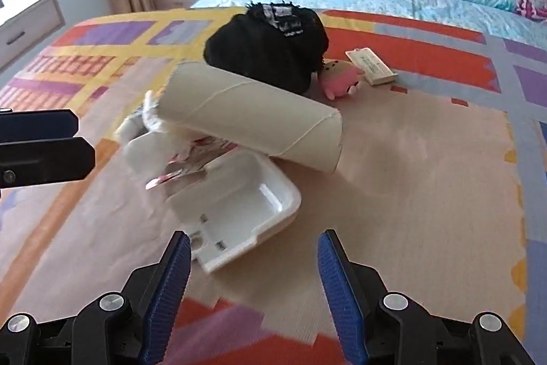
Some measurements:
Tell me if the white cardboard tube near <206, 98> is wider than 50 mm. nope
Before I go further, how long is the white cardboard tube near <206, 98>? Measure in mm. 97 mm end to end.
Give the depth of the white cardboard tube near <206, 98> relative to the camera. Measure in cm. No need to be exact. Maybe 16 cm.
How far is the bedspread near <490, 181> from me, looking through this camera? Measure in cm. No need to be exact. The camera is 17 cm from the bedspread near <490, 181>.
